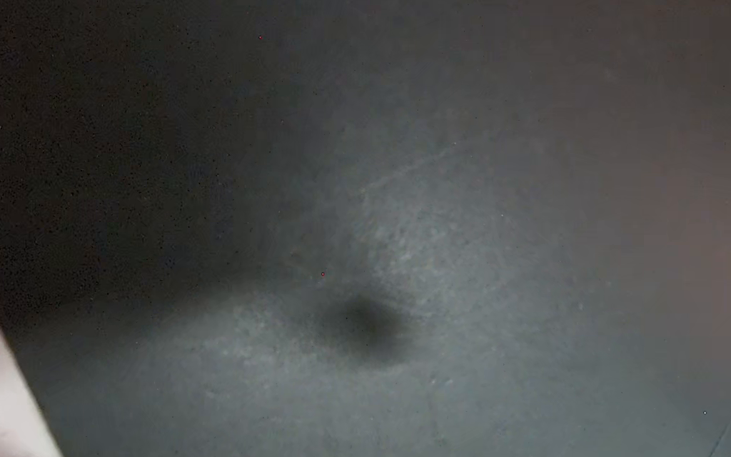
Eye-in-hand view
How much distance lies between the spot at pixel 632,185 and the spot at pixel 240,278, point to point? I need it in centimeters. 8.8 centimeters
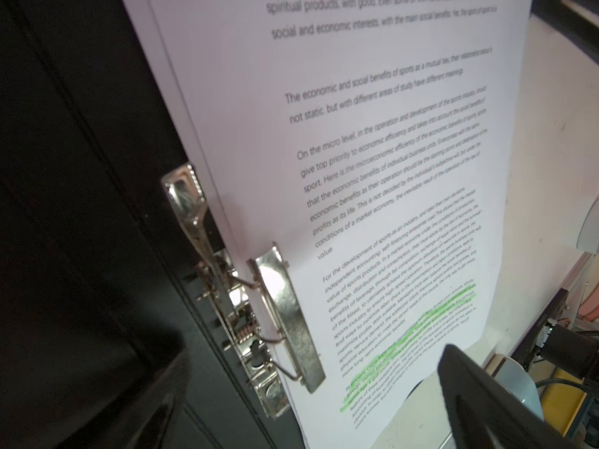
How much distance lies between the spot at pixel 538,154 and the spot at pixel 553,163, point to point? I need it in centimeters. 5.2 centimeters
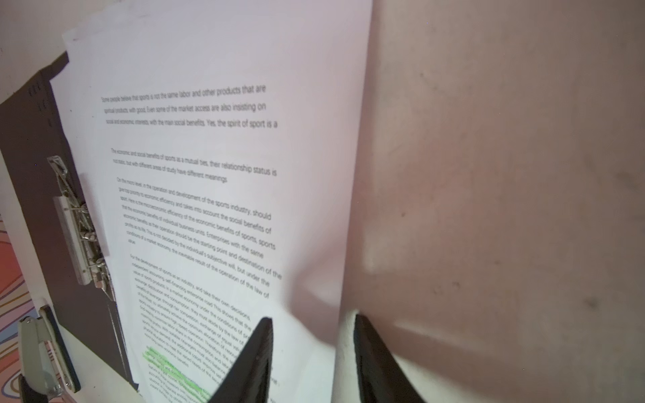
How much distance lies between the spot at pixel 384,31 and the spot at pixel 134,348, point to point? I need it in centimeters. 31.1 centimeters
